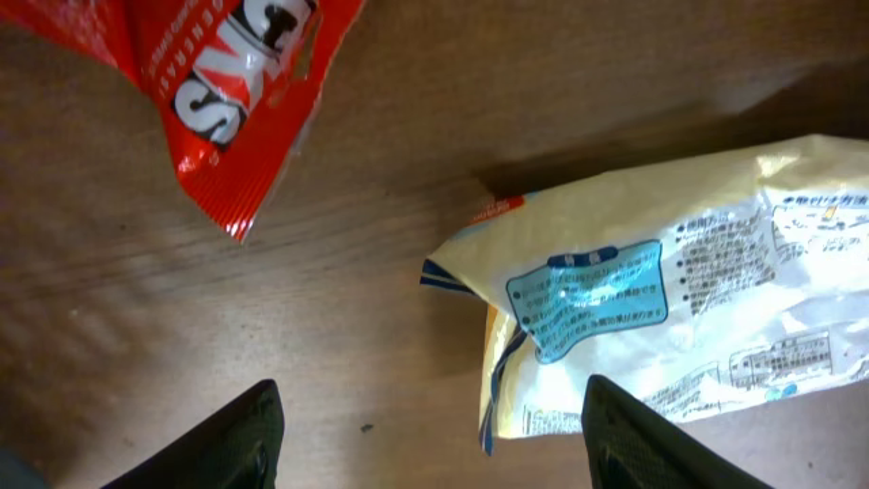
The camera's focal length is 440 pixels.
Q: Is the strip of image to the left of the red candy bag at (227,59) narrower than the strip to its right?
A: yes
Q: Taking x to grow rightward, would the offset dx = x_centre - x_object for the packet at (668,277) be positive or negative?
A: negative
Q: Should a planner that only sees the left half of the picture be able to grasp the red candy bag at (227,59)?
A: yes
